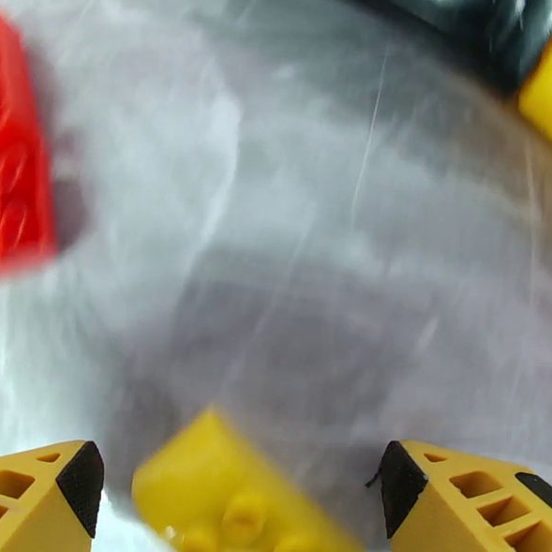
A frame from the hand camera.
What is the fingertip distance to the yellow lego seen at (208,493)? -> The yellow lego seen at (208,493) is located 15 millimeters from the end effector's fingertips.
